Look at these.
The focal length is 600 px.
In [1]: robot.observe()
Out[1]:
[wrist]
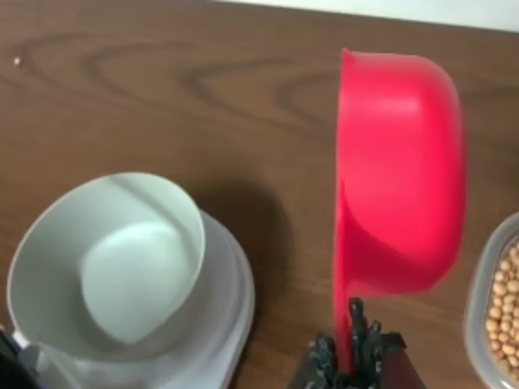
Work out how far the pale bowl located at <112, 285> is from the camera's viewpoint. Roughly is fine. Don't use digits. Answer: Forty centimetres.
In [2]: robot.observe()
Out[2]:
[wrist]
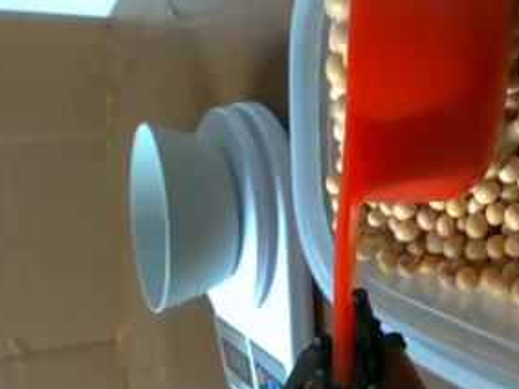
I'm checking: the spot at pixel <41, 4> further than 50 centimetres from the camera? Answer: Yes.
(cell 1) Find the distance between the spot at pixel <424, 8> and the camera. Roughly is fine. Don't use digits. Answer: Fifty-one centimetres.
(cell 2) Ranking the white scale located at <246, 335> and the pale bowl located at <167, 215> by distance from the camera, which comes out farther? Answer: The white scale.
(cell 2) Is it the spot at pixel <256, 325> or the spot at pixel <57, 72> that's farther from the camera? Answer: The spot at pixel <57, 72>.
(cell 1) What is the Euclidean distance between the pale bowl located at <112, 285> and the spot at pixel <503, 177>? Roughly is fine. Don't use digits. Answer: Twenty-eight centimetres.
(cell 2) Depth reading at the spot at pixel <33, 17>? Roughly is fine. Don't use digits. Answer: One hundred ten centimetres.
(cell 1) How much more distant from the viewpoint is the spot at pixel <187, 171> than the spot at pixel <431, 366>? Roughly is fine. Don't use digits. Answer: Thirteen centimetres.
